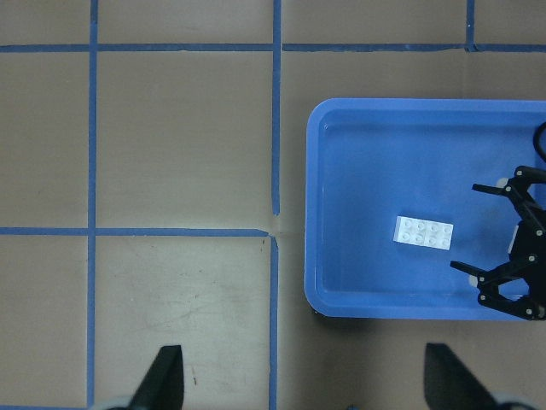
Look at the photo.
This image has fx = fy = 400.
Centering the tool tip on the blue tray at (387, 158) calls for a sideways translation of 129 mm right.
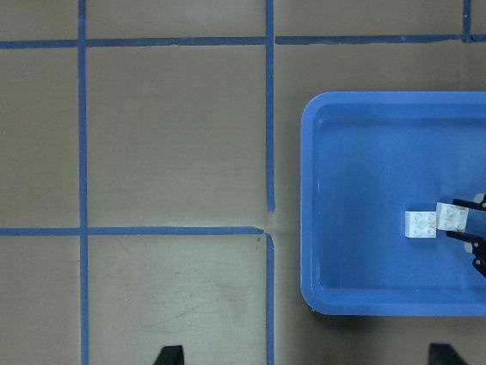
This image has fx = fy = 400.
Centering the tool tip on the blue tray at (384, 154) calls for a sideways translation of 120 mm right.
